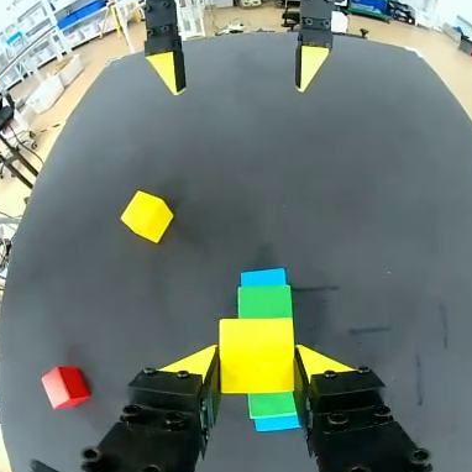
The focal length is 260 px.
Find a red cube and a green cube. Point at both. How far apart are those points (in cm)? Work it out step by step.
Red cube: pixel (64, 383), depth ≈ 14.7 cm
Green cube: pixel (260, 300), depth ≈ 13.9 cm
Offset in the image plane ≈ 18.1 cm
Depth offset = 14.7 - 13.9 = 0.8 cm
Straight-line distance = sqrt(offset in the image plane^2 + depth offset^2) = sqrt(18.1^2 + 0.8^2) = 18.1 cm
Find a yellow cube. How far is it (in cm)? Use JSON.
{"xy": [256, 346], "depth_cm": 11.0}
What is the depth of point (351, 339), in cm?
18.7
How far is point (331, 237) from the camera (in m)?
0.218
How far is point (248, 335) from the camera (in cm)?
11.3
